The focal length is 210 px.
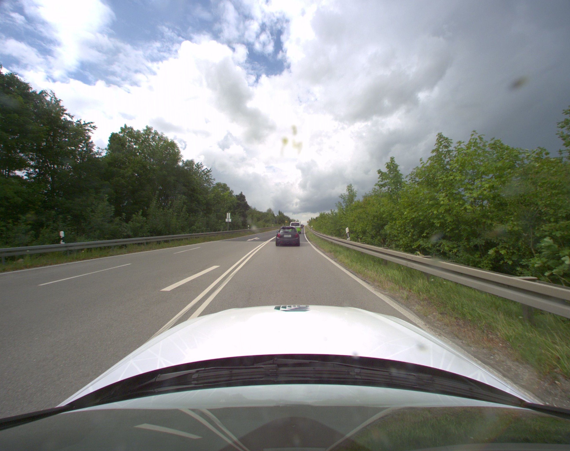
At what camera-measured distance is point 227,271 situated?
711 centimetres

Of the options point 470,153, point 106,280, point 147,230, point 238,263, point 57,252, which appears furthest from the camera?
point 147,230

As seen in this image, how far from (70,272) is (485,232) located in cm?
1276

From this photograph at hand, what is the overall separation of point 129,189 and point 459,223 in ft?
76.7

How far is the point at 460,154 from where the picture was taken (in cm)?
584

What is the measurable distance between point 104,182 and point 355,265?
20.3 meters

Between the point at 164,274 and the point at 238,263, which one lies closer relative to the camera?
the point at 164,274

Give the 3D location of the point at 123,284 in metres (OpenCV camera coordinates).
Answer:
(-4.48, 1.60, 5.78)

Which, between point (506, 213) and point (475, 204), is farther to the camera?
point (475, 204)

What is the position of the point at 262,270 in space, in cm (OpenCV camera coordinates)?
(-88, 153, 708)

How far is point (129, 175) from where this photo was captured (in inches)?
753

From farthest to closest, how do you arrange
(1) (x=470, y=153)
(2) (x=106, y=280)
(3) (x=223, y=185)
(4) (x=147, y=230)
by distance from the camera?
(3) (x=223, y=185) > (4) (x=147, y=230) > (2) (x=106, y=280) > (1) (x=470, y=153)

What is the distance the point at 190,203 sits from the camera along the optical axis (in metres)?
29.9

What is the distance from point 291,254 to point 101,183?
16663 millimetres

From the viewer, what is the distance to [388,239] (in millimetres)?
9490

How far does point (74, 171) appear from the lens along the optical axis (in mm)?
18885

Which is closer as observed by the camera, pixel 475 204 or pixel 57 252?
pixel 475 204

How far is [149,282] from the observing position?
5.92m

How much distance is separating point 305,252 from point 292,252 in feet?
2.46

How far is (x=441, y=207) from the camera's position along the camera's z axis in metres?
5.48

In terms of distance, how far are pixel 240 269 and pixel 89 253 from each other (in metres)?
8.93

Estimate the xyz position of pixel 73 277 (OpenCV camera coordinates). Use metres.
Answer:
(-6.81, 1.65, 6.76)

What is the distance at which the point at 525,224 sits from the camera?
4.46 metres
